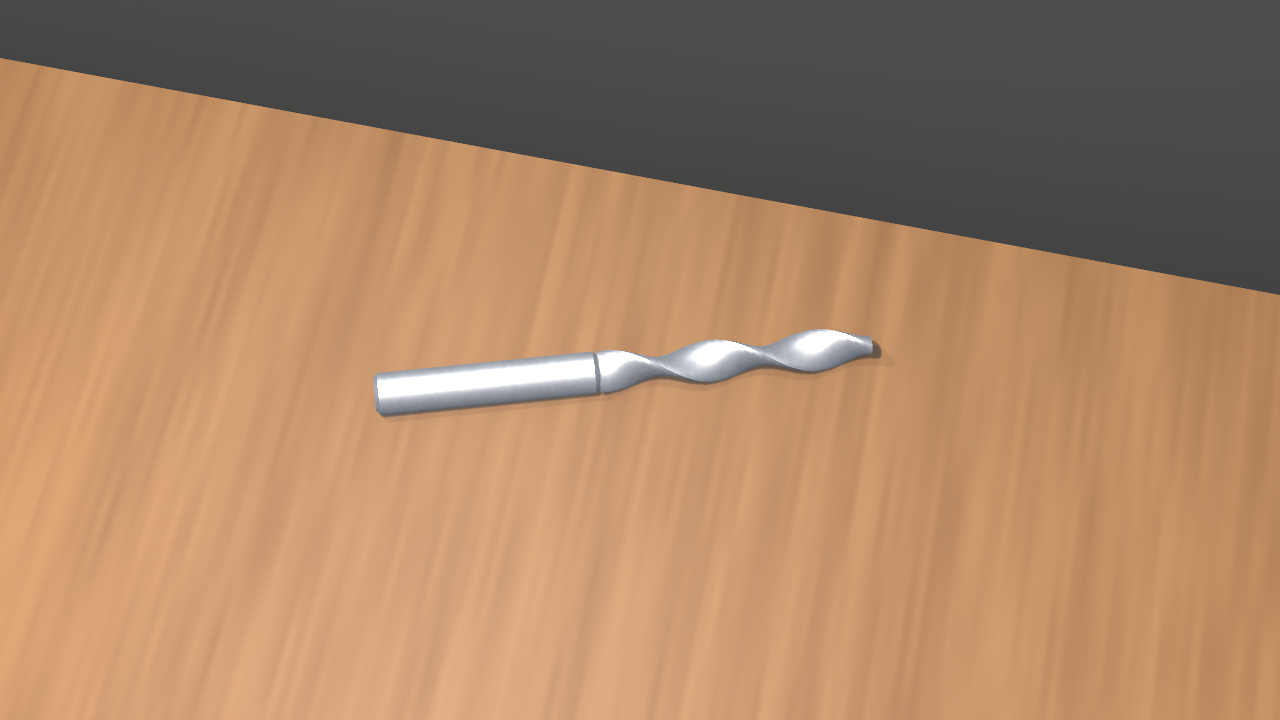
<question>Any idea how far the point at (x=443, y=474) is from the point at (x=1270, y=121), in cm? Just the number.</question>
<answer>14</answer>
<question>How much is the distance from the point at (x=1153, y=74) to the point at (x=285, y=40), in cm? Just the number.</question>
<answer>14</answer>
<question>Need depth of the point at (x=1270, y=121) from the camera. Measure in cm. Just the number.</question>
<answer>52</answer>
